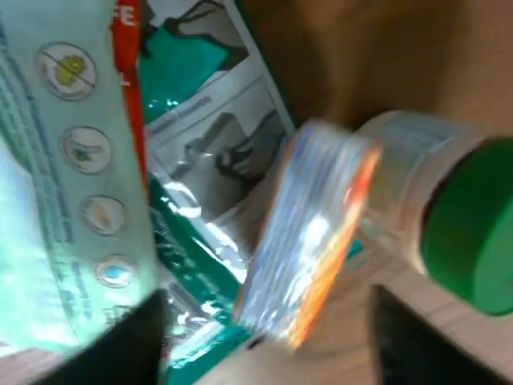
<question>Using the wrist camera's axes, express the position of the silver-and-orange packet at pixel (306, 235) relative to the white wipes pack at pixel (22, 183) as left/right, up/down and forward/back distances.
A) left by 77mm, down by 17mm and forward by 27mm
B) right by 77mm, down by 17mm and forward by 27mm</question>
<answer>B) right by 77mm, down by 17mm and forward by 27mm</answer>
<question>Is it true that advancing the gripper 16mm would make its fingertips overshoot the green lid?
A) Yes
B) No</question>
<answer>B) No</answer>
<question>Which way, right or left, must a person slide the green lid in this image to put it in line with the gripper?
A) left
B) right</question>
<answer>A) left</answer>
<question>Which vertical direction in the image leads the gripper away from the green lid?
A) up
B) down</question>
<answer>B) down</answer>
